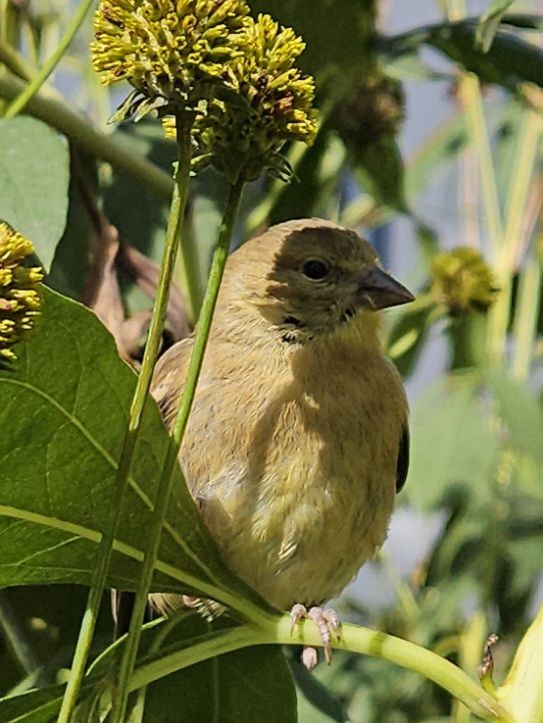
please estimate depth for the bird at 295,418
34.6 cm

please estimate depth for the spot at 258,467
34.3 cm

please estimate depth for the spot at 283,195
38.3 cm

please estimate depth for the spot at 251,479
34.3 cm

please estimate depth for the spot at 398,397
37.1 cm

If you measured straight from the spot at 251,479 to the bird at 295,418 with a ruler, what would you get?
1.2 cm

